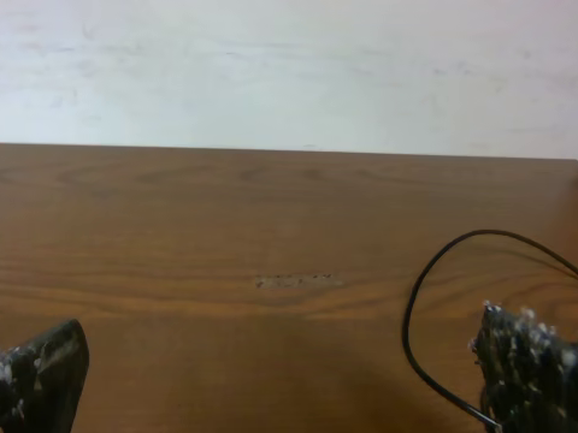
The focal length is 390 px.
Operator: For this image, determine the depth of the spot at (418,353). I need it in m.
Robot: 0.304 metres
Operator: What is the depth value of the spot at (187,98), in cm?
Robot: 54.6 centimetres
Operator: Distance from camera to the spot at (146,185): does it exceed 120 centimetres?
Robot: no
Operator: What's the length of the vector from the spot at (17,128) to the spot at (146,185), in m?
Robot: 0.247 metres
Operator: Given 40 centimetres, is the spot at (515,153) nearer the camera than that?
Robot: no
